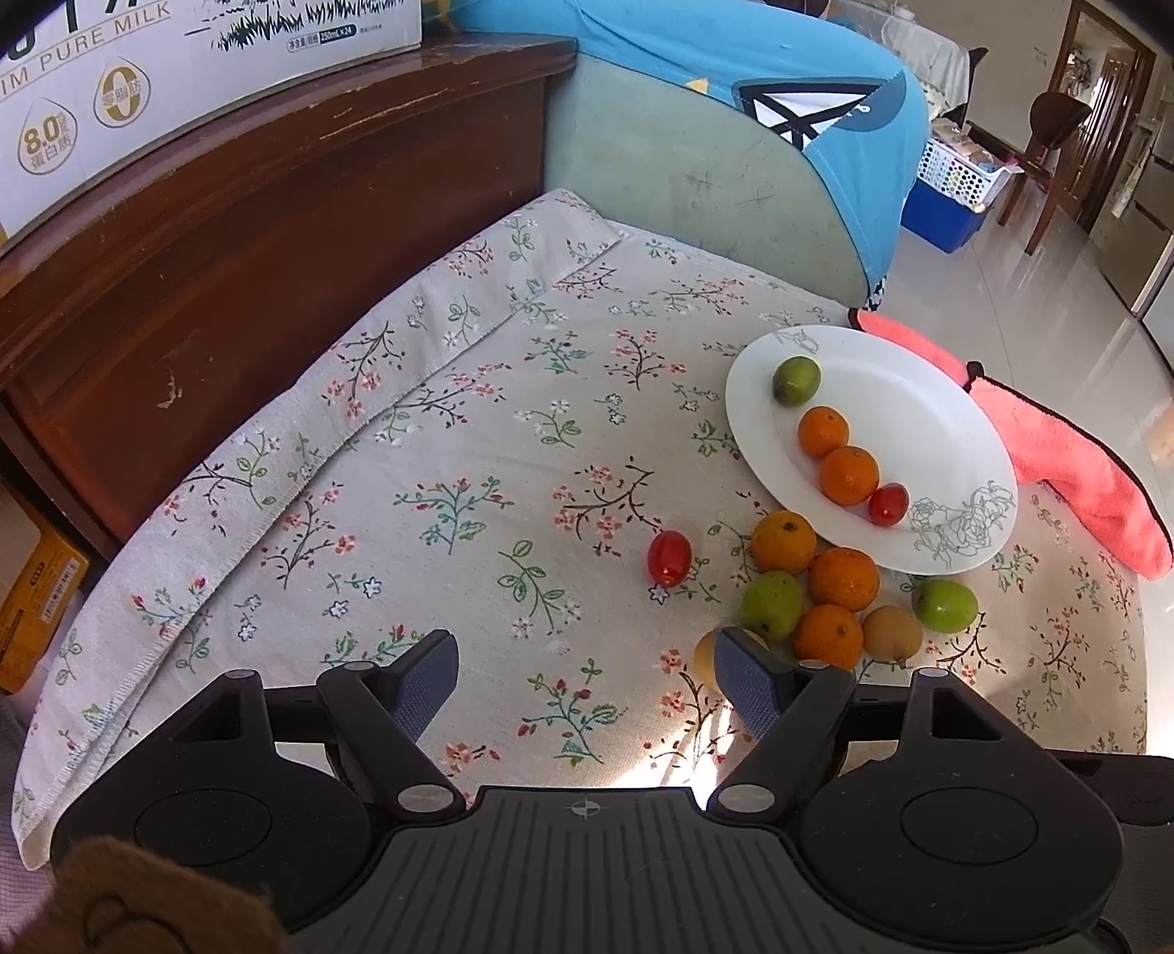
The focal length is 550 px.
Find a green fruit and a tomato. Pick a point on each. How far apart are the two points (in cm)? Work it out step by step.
Green fruit: at (943, 604), depth ≈ 22.6 cm
Tomato: at (670, 555), depth ≈ 23.9 cm
Difference in the image plane ≈ 14.1 cm
Depth difference = 23.9 - 22.6 = 1.3 cm
Distance = √(difference in the image plane² + depth difference²) = √(14.1² + 1.3²) = 14.2 cm
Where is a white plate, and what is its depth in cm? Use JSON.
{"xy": [931, 442], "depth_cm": 31.3}
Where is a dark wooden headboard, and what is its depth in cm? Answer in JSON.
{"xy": [181, 293], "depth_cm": 17.8}
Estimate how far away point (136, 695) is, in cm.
17.8
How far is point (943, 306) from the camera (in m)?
1.136
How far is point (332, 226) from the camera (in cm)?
24.5
